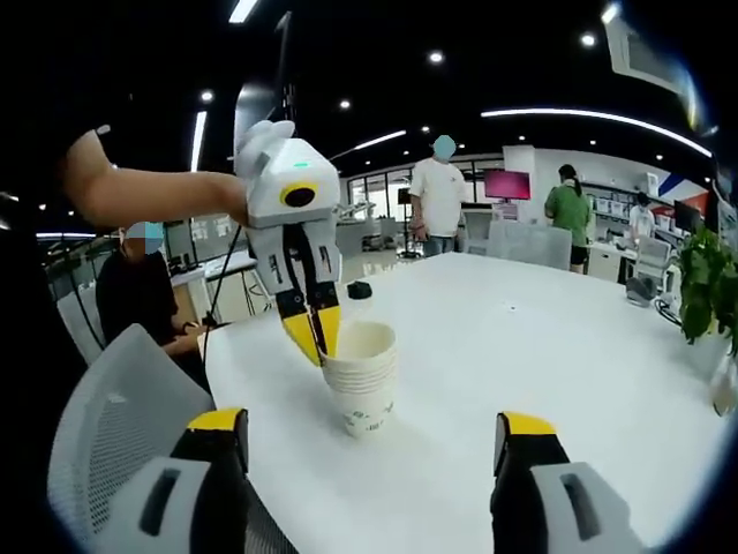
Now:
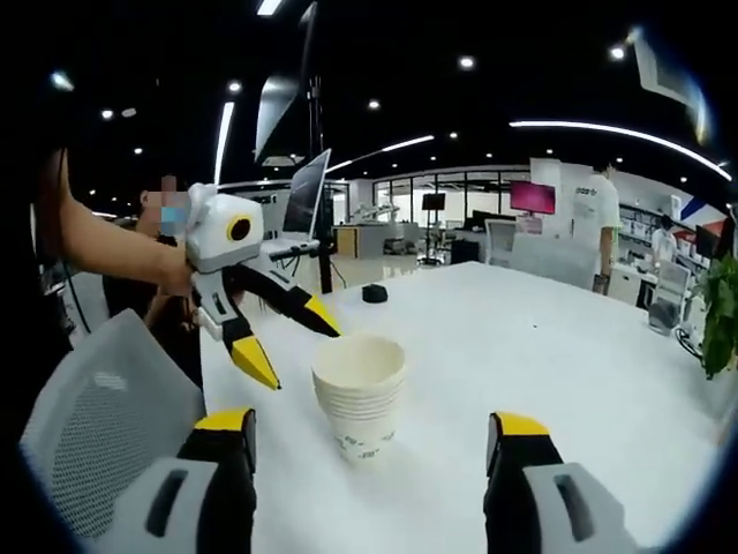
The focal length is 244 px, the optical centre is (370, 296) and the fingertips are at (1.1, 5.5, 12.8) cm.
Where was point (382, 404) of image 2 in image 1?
[380, 377]
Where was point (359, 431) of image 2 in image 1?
[363, 404]
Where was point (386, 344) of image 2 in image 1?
[379, 329]
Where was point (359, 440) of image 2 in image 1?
[365, 413]
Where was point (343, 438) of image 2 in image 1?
[351, 414]
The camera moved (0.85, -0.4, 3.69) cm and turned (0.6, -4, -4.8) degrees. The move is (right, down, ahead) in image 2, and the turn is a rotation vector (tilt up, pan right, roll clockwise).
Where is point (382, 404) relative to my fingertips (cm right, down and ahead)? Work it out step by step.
Same point in image 1: (380, 377)
Lens distortion: too large to triangulate
Depth by eye: about 15.6 cm
Right of the camera: about 0.8 cm
Down from the camera: about 7.5 cm
Offset = (right, down, depth) - fingertips = (0.8, 7.5, 15.6) - (1.1, 5.5, 12.8) = (-0.3, 2.0, 2.8) cm
Between the fingers? no
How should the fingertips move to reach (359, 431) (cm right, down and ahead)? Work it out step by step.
Same point in image 1: (363, 404)
Lens distortion: too large to triangulate
Depth by eye: about 16.4 cm
Right of the camera: about -0.8 cm
Down from the camera: about 10.2 cm
Offset = (right, down, depth) - fingertips = (-0.8, 10.2, 16.4) - (1.1, 5.5, 12.8) = (-1.9, 4.7, 3.6) cm
Between the fingers? no
